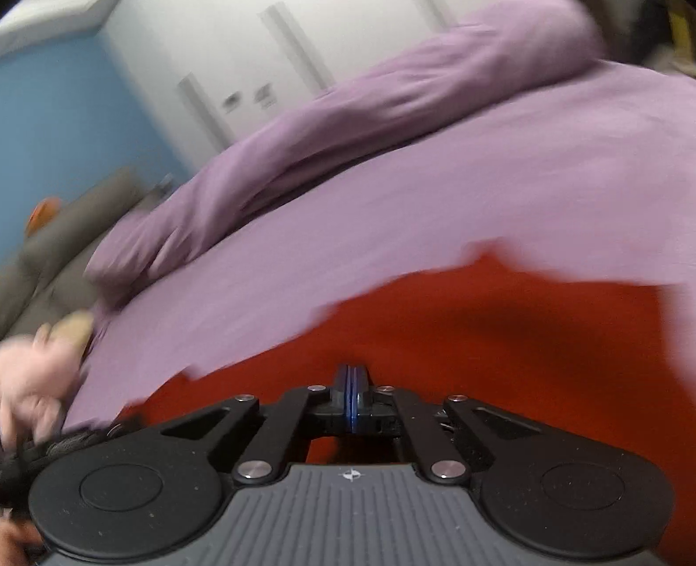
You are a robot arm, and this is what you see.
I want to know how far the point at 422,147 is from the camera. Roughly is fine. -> ~457 mm
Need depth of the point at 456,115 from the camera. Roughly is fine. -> ~486 mm
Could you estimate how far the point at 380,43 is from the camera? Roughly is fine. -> ~1444 mm
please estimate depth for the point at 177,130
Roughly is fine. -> ~1973 mm
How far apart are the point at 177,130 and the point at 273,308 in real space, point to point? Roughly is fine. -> ~2330 mm
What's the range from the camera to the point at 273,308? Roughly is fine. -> ~303 mm
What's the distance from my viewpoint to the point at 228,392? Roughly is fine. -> ~215 mm
